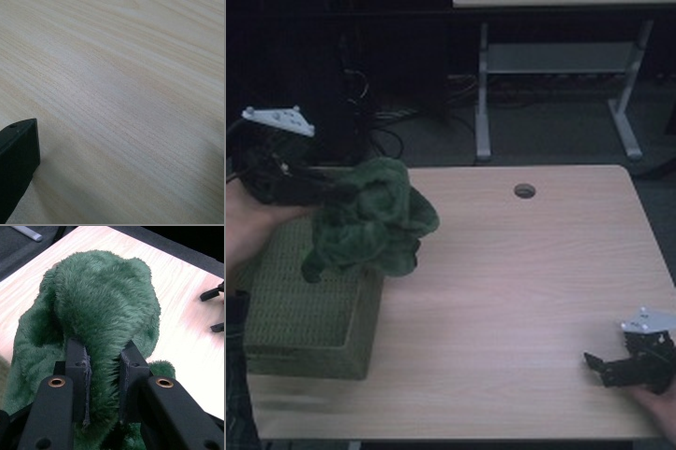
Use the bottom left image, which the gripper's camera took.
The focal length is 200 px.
- sensor-to-pixel (181, 254) distance: 60.7 in
- deeper of pixel (100, 320) and pixel (166, 319): pixel (166, 319)
- depth of the fluffy fabric @ (102, 319): 3.5 in
- pixel (199, 285) depth (from camera): 23.0 in
